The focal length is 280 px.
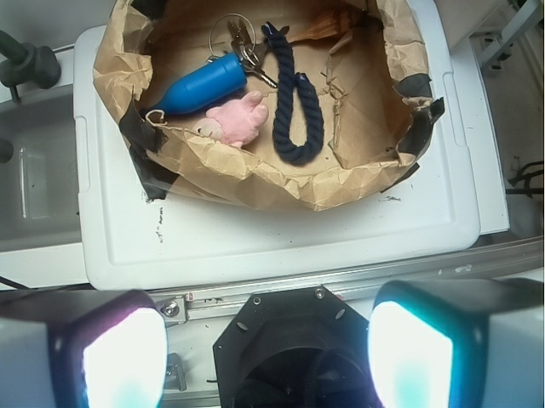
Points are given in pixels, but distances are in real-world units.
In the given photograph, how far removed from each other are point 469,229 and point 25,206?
487 millimetres

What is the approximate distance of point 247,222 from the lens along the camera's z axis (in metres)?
0.290

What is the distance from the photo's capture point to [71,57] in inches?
12.14

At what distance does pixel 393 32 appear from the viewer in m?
0.190

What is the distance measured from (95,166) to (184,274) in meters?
0.151

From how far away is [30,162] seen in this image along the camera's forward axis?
30.1 cm

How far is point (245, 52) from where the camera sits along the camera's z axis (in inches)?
11.33

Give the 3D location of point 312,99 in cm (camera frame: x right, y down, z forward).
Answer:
(5.5, -11.2, 28.5)

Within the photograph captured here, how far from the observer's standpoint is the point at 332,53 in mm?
292

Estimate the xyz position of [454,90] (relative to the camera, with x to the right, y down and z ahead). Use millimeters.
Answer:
(214, -129, 290)

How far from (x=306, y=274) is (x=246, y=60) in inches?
9.06

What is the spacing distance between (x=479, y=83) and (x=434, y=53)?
6.3 cm

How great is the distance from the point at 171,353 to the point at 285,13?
377mm

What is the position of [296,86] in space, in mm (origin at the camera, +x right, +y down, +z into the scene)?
(40, -128, 291)

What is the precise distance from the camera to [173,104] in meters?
0.272

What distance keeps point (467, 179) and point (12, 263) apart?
510mm

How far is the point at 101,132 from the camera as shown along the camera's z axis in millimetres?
298

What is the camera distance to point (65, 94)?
30.5 cm
